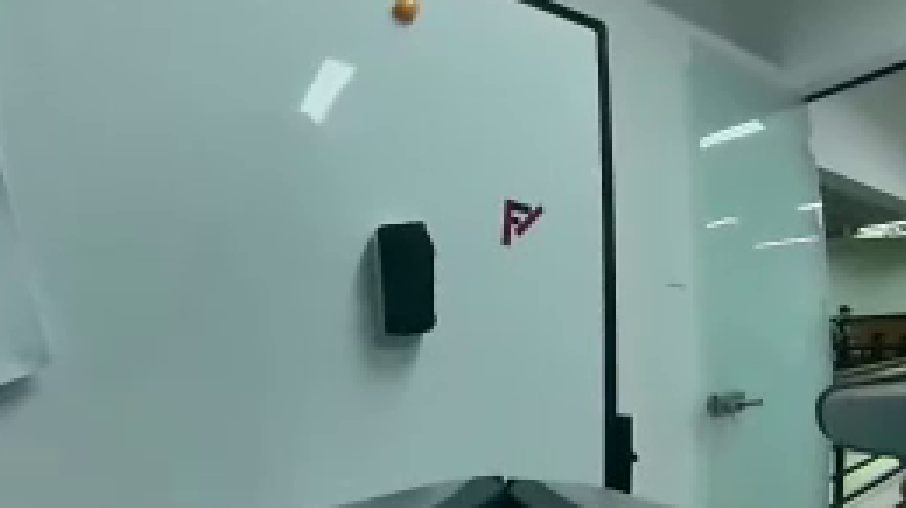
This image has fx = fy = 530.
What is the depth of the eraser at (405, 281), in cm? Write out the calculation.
Actual size: about 11.0 cm
Opposite edges: (403, 226), (408, 334)
Apparent size = sqrt((408 - 403)^2 + (334 - 226)^2) = 108 px
Distance from the camera = focal length * actual size / apparent size = 530 * 11.0 / 108 = 54.0 cm
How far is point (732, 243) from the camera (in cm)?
201.0
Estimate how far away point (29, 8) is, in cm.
39.1
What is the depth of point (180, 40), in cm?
47.0
